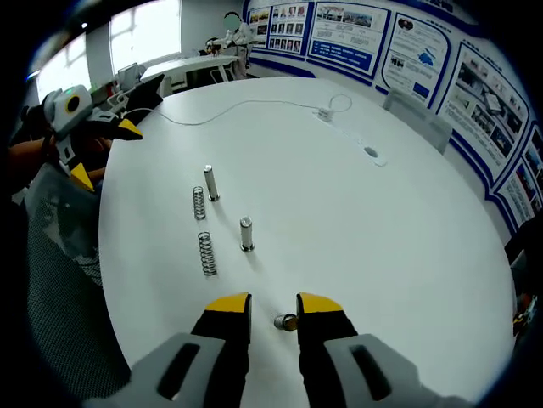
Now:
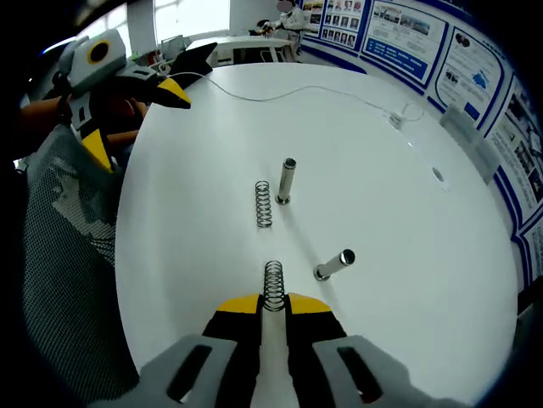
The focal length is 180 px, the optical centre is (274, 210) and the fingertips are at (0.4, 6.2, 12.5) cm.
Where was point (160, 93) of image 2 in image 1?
[120, 131]
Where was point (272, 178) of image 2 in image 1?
[206, 184]
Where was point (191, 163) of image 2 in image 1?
[149, 183]
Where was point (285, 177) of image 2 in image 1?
[207, 180]
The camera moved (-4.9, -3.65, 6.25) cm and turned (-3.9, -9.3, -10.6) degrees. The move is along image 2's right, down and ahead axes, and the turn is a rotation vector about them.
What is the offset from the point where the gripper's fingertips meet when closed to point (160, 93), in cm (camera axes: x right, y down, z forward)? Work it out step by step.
In image 1: (120, 131)
Lens distortion: too large to triangulate
Depth: about 13.2 cm
Right of the camera: about -12.1 cm
Down from the camera: about -12.3 cm
Offset = (right, down, depth) - fingertips = (-12.1, -12.3, 13.2) - (0.4, 6.2, 12.5) = (-12.5, -18.5, 0.7) cm
If I closed now, would that point be between the fingertips? no
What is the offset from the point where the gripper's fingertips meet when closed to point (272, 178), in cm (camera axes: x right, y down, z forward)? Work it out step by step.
In image 1: (206, 184)
Lens distortion: too large to triangulate
Depth: about 21.9 cm
Right of the camera = (x - centre x) * depth / focal length = (272 - 274) * 21.9 / 180 = -0.2 cm
Down from the camera = (y - centre y) * depth / focal length = (178 - 210) * 21.9 / 180 = -3.9 cm
Offset = (right, down, depth) - fingertips = (-0.2, -3.9, 21.9) - (0.4, 6.2, 12.5) = (-0.6, -10.1, 9.4) cm
If I closed now, would that point be between the fingertips? no
